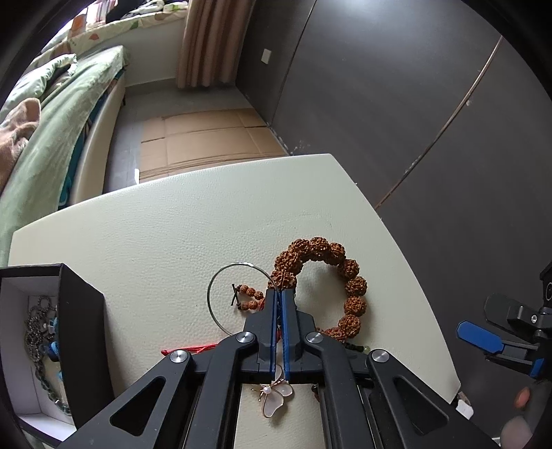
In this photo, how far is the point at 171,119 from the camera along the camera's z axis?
3.027 ft

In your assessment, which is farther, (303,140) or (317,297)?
(303,140)

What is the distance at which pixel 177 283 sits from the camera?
14.3 centimetres

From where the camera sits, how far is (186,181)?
0.624 feet

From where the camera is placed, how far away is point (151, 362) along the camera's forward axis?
10.9 cm

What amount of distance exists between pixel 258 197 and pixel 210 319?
12.0cm

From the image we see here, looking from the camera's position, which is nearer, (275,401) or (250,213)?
(275,401)

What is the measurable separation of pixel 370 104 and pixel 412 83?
16.2 centimetres

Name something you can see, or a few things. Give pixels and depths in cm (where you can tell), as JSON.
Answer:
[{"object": "brown seed-bead bracelet", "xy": [324, 273]}, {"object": "cream counter", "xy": [173, 225], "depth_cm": 16.4}]

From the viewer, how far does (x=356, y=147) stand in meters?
0.616

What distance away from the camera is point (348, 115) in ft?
1.951

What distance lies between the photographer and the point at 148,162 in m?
0.744

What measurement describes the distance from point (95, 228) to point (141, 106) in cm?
135.3

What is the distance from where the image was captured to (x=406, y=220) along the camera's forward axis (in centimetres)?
52.8

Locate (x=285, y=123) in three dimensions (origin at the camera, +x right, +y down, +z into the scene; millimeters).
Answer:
(37, -562, 917)

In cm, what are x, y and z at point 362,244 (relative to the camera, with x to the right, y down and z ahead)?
(8.6, 0.4, 20.5)

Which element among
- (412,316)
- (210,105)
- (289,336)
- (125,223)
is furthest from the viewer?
(210,105)

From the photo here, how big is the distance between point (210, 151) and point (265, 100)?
0.473 meters
